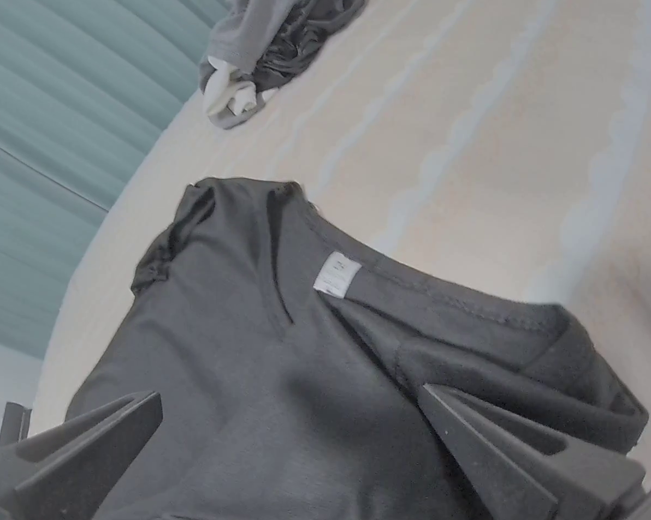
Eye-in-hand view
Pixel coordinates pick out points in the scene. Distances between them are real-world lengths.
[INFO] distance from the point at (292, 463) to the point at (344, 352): 2in
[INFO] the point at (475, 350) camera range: 4in
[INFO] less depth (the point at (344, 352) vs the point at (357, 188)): the point at (344, 352)
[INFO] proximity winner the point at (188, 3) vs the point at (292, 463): the point at (292, 463)
